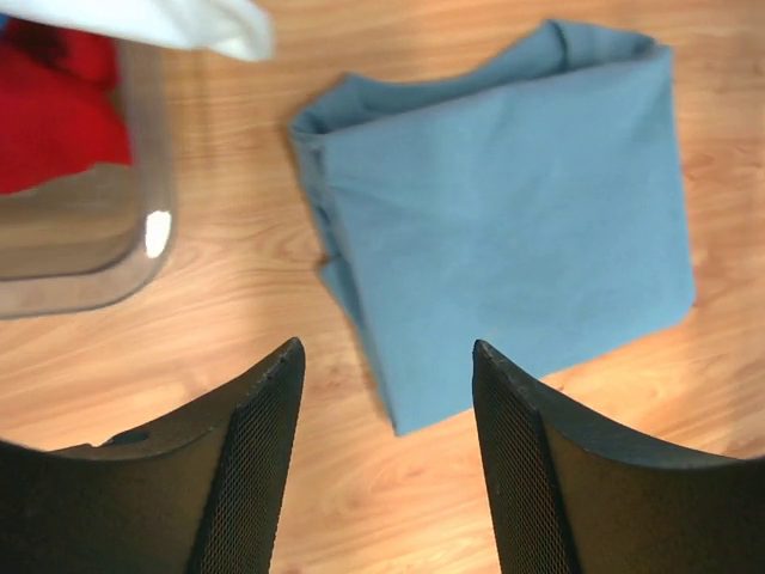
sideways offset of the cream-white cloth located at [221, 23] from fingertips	left by 7.0 cm
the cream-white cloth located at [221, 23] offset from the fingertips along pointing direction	12.7 cm
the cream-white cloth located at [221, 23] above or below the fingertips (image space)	above
